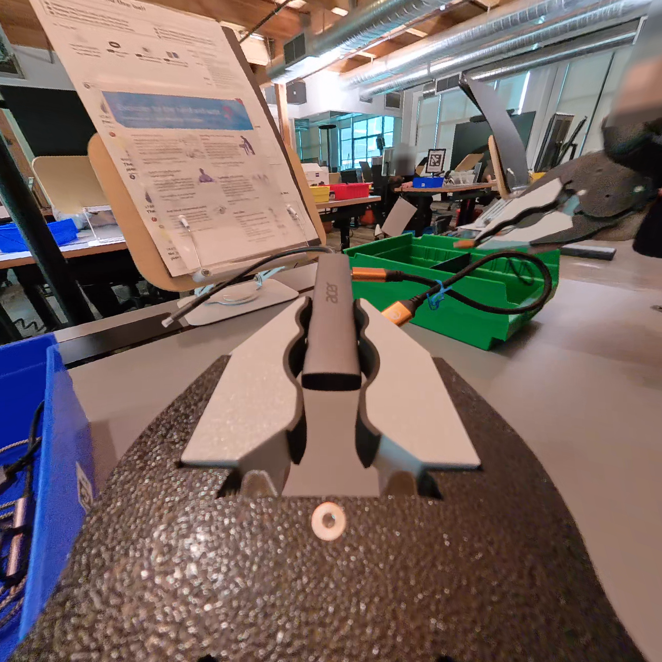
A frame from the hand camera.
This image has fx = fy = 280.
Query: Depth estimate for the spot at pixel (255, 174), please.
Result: 19.6 in
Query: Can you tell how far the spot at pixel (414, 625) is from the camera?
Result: 1.5 in
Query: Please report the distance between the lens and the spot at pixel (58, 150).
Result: 45.3 in
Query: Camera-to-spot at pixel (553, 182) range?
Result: 12.6 in
